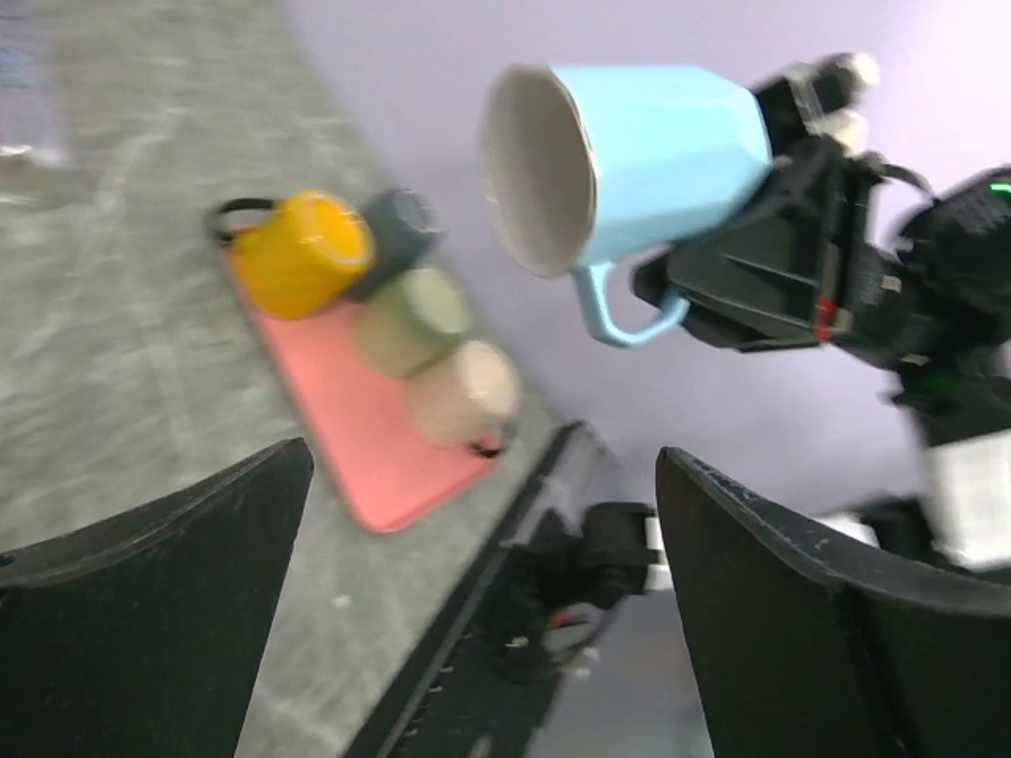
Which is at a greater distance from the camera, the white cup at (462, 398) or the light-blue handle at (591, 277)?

The white cup

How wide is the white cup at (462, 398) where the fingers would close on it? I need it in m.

Around 0.114 m

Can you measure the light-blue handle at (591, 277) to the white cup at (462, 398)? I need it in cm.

Around 35.9 cm

